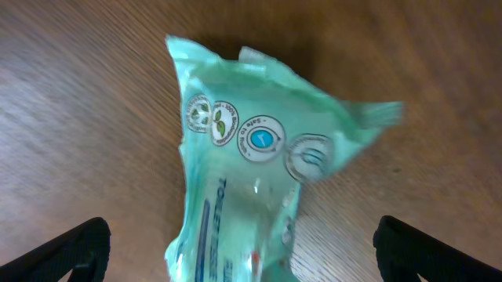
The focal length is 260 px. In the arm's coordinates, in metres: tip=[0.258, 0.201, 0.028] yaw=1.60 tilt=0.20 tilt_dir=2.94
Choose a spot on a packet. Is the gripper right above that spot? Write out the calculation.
Packet: at (272, 135)
Spot straight below the gripper: (249, 231)
Error right in the picture ≈ 0.006 m
Error up in the picture ≈ 0.040 m
Picture right, in the arm's axes = (cos(yaw), sin(yaw)) = (cos(1.60), sin(1.60)) = (-0.029, 1.000)
Picture up, in the arm's axes = (-sin(yaw), cos(yaw)) = (-1.000, -0.029)
Move = error right × picture right + error up × picture up = 0.006 × (-0.029, 1.000) + 0.040 × (-1.000, -0.029) = (-0.040, 0.005) m
Goal = tip + move = (0.258, 0.201) + (-0.040, 0.005) = (0.218, 0.206) m
Distance to move = √((-0.040)² + 0.005²) = 0.040 m
Lined up (within 0.02 m)? 0.040 ≥ 0.02, so no
